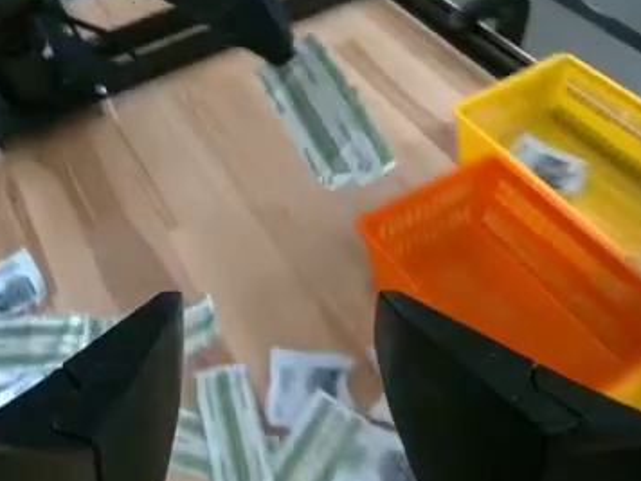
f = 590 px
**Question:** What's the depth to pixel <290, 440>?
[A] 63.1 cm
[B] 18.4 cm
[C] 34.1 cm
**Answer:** [C]

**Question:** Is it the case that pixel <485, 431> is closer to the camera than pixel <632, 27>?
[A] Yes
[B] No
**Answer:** [A]

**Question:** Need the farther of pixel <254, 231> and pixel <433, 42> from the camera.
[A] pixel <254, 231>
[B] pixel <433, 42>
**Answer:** [B]

